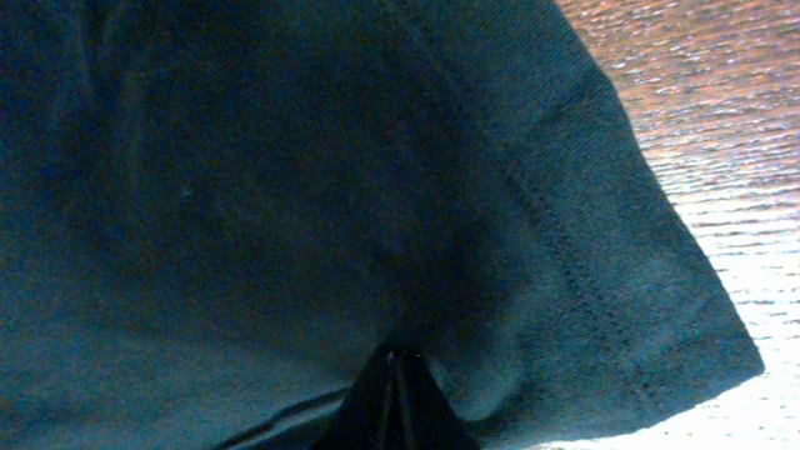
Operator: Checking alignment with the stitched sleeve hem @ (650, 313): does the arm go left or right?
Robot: right
